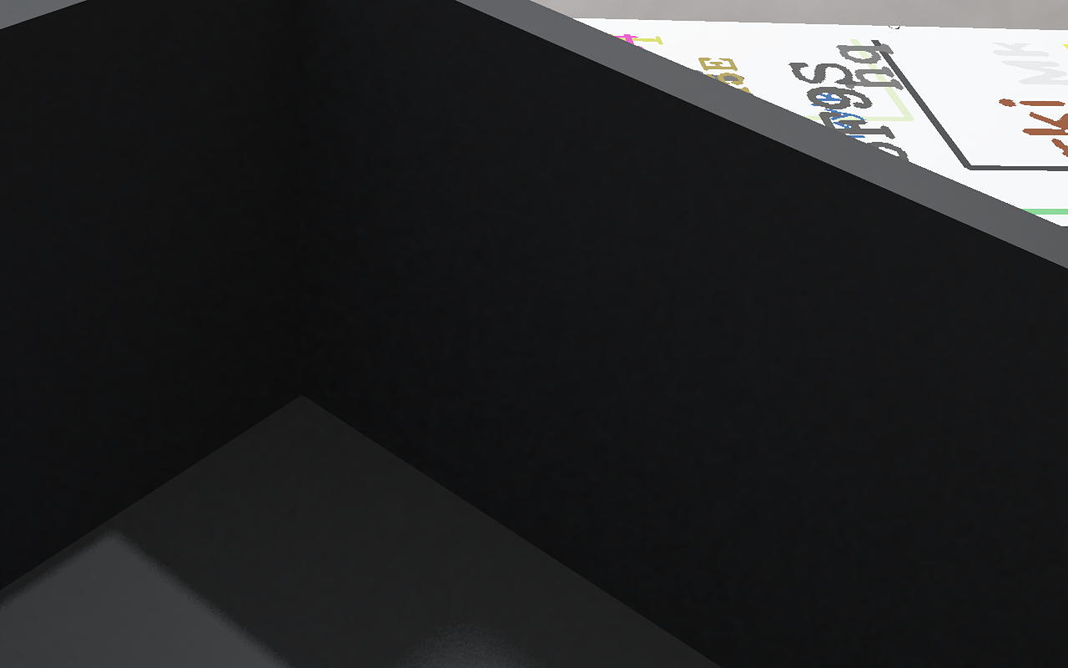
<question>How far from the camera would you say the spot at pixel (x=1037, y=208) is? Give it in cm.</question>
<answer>The camera is 43.8 cm from the spot at pixel (x=1037, y=208).</answer>
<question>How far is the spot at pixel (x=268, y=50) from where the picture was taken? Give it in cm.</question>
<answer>I'd say 26.6 cm.</answer>
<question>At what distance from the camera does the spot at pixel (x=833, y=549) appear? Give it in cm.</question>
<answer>That's 24.2 cm.</answer>
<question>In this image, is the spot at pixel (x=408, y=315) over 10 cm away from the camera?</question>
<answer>yep</answer>
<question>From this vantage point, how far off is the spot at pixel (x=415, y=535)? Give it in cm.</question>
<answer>Approximately 29.6 cm.</answer>
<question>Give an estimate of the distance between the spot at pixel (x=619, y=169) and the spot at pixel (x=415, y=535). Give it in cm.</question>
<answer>~10.4 cm</answer>
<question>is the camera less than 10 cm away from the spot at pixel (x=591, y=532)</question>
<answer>nope</answer>
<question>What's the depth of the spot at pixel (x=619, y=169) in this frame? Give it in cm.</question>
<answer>Close to 23.3 cm.</answer>
